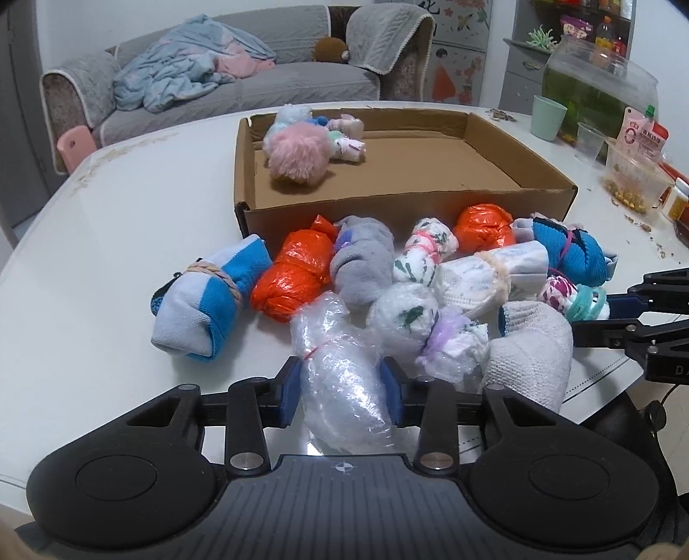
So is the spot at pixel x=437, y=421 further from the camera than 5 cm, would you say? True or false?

true

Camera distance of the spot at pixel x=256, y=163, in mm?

about 350 mm

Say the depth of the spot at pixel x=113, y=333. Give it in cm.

about 19.0 cm

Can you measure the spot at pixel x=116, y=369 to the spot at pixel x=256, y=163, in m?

about 0.276 m

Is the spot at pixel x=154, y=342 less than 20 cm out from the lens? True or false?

true

